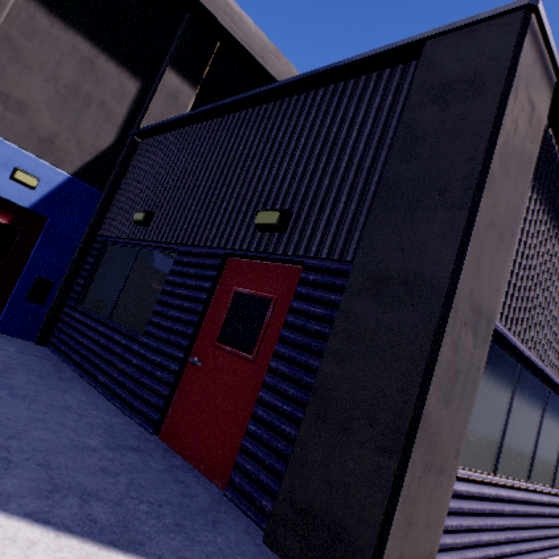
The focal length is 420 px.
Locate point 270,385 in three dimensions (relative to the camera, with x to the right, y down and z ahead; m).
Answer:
(-0.10, 1.07, 4.34)

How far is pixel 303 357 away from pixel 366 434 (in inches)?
43.1

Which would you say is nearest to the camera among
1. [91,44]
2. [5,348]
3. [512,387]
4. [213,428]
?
[213,428]

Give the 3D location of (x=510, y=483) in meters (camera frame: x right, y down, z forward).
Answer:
(2.88, 2.53, 5.52)

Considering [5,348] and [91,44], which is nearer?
[5,348]

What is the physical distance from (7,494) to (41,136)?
766 cm

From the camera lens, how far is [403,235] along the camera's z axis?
12.1 feet

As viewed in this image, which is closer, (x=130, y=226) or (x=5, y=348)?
(x=5, y=348)

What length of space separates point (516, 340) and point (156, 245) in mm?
5398

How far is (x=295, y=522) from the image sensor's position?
3382 mm

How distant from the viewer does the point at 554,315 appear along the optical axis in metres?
5.93

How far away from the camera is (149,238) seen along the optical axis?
24.2 ft

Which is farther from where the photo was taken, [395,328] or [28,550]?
[395,328]

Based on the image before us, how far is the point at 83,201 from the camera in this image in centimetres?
904

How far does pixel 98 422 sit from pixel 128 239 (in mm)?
3862

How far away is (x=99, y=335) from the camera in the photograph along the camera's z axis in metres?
7.26

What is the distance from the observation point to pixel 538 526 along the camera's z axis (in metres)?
6.49

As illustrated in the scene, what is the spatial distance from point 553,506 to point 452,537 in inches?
153

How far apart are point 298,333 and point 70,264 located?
6.61 metres

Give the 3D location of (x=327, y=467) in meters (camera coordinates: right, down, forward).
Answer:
(0.37, 1.46, 3.38)

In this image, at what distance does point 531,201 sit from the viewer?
484 cm

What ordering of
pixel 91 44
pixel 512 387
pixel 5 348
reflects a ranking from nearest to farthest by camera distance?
pixel 512 387 → pixel 5 348 → pixel 91 44

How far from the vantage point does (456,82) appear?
3919 mm
